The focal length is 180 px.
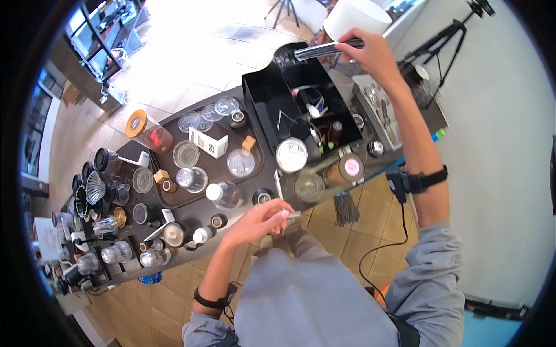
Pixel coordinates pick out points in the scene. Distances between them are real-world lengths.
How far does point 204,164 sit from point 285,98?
41.5 centimetres

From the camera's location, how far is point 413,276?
0.194 metres

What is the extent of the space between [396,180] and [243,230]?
315 millimetres

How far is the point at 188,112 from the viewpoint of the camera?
62.7 cm

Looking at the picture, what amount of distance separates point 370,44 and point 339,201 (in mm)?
1482

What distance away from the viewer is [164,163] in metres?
0.580

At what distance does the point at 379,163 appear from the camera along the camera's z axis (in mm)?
817

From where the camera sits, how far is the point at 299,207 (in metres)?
0.682

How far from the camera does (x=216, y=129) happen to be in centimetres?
62.7

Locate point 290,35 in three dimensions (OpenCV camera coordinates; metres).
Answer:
(-0.029, -1.945, 1.911)

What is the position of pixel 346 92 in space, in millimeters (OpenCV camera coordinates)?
(268, -412, 793)

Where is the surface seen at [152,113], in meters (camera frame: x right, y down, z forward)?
(-1.547, -0.686, 1.429)

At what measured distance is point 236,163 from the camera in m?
0.612

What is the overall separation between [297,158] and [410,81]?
113.6 cm

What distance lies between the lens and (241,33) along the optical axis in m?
1.851

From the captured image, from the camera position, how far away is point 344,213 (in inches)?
62.91

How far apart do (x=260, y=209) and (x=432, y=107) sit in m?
1.588
